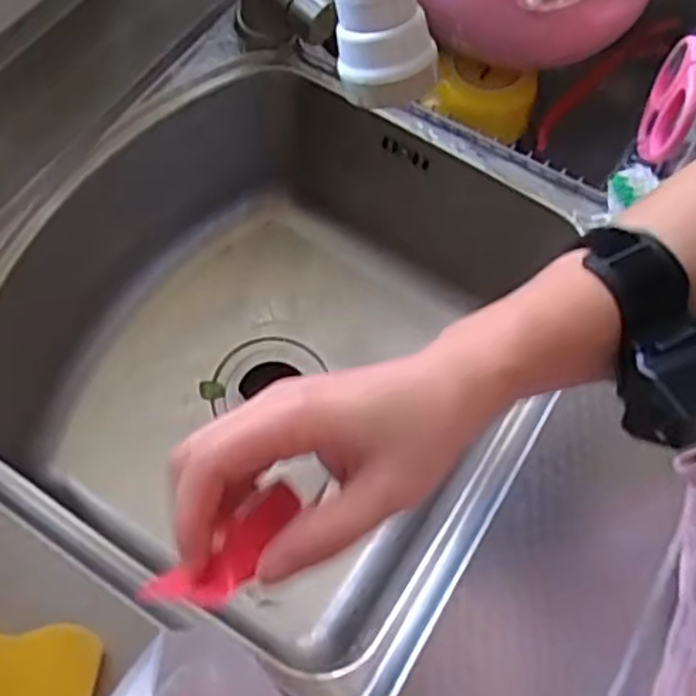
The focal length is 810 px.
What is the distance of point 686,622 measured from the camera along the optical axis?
0.39 meters

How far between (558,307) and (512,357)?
3.3 centimetres

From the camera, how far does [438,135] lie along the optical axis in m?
0.64

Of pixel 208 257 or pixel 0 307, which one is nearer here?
pixel 0 307

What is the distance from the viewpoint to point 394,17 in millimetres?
400

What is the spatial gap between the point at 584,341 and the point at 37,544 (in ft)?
1.09

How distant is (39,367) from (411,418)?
45.5 centimetres

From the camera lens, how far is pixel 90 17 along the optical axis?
0.61 m

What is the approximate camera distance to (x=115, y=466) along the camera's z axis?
680 millimetres

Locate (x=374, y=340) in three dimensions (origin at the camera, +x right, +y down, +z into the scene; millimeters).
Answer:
(24, -11, 786)

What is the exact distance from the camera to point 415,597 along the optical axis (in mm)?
500

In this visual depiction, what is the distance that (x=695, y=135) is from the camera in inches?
24.48

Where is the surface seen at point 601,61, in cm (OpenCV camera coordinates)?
(23.5, -26.9, 74.5)

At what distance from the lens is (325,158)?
0.72 meters

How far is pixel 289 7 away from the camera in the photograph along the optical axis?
611 millimetres

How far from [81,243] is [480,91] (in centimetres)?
37.6

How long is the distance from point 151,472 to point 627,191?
1.459 feet

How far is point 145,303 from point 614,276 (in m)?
0.50

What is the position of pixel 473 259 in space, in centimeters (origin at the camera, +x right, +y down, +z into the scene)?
(11.0, -8.1, 71.5)
